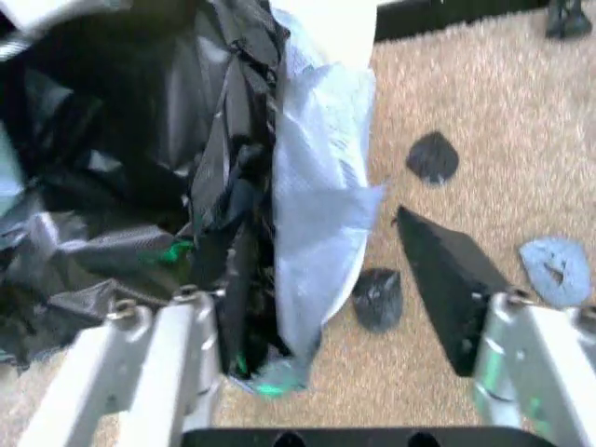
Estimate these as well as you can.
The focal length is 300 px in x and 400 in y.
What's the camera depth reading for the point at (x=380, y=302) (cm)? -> 36.5 cm from the camera.
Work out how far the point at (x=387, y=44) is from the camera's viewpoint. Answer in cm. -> Approximately 50.5 cm.
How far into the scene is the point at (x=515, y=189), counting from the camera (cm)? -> Close to 37.1 cm.
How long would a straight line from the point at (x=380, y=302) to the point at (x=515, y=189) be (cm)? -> Close to 19.9 cm.
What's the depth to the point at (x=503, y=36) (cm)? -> 44.6 cm, roughly.
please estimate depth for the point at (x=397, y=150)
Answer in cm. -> Around 43.8 cm.
